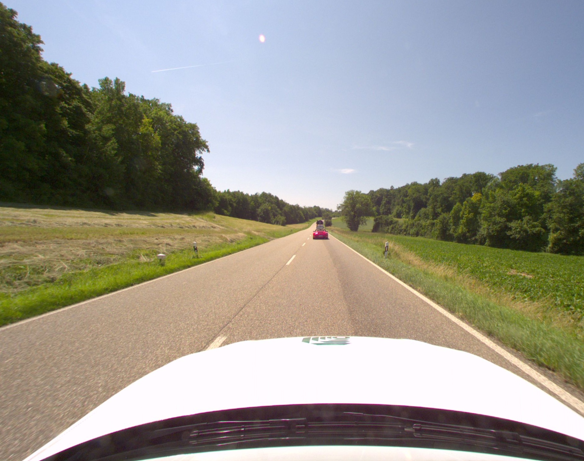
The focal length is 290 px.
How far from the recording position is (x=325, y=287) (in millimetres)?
7446

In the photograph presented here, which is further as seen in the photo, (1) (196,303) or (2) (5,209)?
(2) (5,209)

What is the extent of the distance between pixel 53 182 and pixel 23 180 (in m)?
3.68

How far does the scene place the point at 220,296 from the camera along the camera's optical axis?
6.80 meters

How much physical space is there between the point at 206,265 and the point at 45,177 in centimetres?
2938

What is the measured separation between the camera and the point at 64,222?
19295 millimetres

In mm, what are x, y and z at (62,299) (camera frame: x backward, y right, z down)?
(-6762, -4755, 1417)

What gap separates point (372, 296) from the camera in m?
6.24

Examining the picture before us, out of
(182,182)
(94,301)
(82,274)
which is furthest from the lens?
(182,182)

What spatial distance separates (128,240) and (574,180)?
78.7 metres

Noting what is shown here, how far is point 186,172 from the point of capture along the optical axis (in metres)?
73.2

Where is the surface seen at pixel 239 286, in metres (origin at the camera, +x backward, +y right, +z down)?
(-7.85, -1.30, 1.44)

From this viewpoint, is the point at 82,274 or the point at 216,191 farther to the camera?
the point at 216,191

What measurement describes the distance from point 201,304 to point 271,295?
149 centimetres

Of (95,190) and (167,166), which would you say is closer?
(95,190)

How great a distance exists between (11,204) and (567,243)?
8434cm

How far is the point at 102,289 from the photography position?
776cm

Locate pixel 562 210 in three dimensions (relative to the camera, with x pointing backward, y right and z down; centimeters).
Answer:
(-6023, 6108, -429)

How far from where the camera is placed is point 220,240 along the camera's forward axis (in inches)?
977

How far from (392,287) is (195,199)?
72.1 meters

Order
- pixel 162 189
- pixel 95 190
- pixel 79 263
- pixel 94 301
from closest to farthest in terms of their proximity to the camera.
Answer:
1. pixel 94 301
2. pixel 79 263
3. pixel 95 190
4. pixel 162 189

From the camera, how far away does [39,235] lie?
1263 centimetres

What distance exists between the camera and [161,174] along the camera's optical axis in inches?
2320
